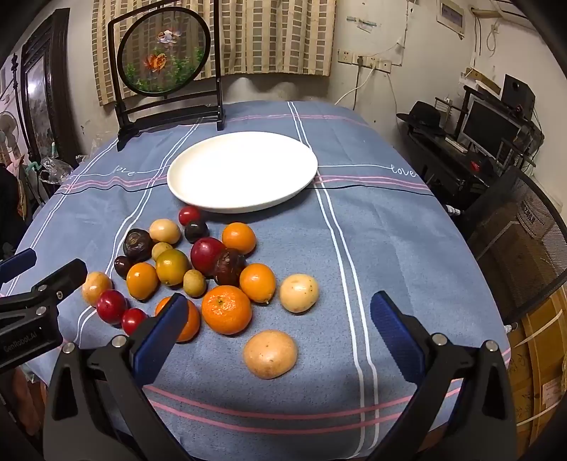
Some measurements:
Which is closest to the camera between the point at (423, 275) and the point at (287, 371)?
the point at (287, 371)
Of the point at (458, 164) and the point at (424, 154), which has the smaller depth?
the point at (458, 164)
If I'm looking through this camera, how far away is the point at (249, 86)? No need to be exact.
1.03 m
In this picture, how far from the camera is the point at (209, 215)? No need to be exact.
0.30 m
